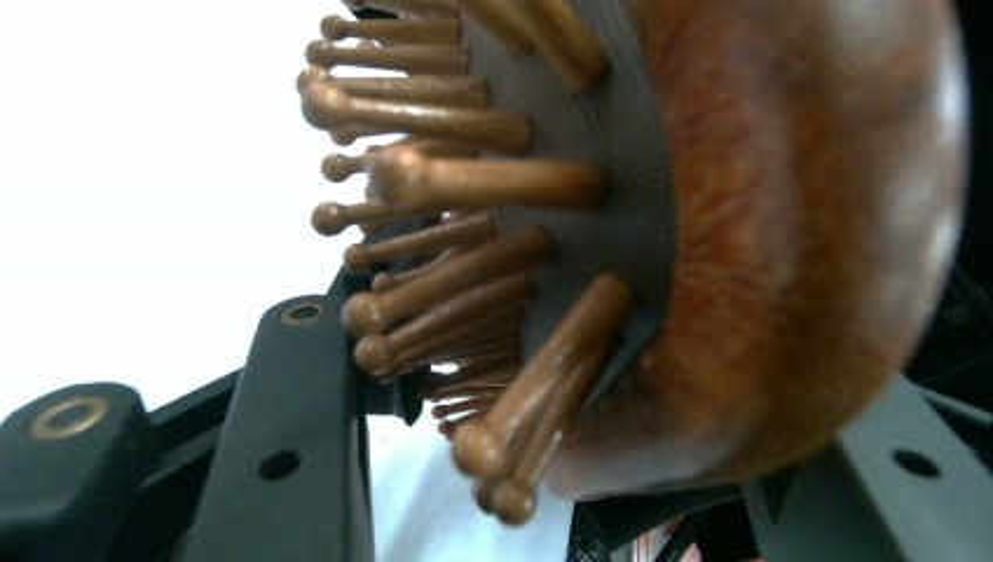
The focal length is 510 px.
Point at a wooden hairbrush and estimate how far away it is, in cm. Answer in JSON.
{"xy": [673, 165], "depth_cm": 5.2}
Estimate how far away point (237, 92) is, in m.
0.31
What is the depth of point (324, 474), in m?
0.06
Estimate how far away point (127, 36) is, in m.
0.27
